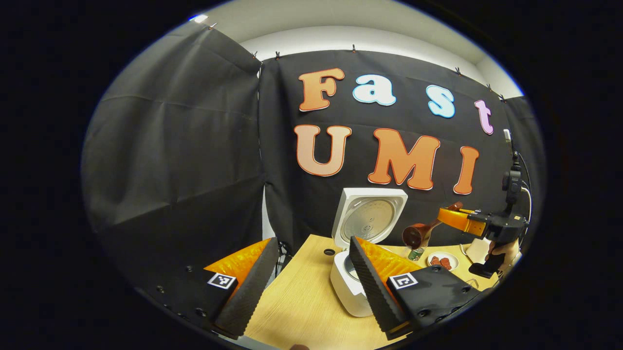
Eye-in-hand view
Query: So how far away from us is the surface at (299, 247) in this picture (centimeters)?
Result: I'd estimate 107.6 cm.
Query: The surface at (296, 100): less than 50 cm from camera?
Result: no
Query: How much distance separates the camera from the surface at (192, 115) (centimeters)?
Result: It's roughly 46.1 cm from the lens.
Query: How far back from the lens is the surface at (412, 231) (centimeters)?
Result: Depth: 29.8 cm.
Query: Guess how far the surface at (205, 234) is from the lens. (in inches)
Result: Maybe 20.9 in.
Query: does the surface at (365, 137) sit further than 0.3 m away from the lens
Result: yes
